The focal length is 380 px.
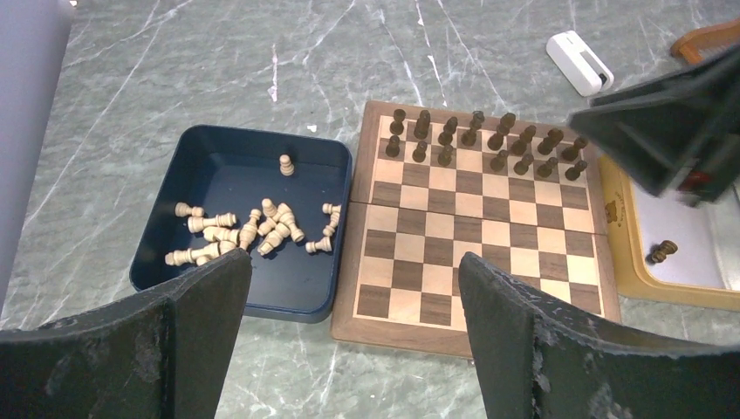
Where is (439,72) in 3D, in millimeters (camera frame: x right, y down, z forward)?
(99, -197, 531)

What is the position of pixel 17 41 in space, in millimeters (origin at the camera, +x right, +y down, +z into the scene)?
(-437, -212, 466)

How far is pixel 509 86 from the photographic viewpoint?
1.729 feet

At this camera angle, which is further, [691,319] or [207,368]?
[691,319]

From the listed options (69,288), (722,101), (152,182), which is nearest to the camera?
(722,101)

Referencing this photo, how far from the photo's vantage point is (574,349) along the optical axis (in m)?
0.07

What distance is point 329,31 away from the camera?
551 mm

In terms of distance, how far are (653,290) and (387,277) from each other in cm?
26.8

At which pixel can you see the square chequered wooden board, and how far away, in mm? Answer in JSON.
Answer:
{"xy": [472, 238], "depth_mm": 402}

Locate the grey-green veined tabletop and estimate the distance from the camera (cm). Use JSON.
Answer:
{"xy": [218, 71], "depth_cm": 50.9}

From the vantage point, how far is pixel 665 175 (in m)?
0.23

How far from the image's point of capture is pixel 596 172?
44.6 cm

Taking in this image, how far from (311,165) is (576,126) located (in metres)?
0.29

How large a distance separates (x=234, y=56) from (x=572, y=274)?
1.663 feet

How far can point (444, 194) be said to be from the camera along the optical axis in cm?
42.3

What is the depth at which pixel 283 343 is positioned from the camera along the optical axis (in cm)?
37.3

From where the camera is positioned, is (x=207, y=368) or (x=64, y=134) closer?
(x=207, y=368)

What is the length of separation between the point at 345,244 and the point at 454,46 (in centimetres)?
35.4

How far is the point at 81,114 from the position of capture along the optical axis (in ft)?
1.54
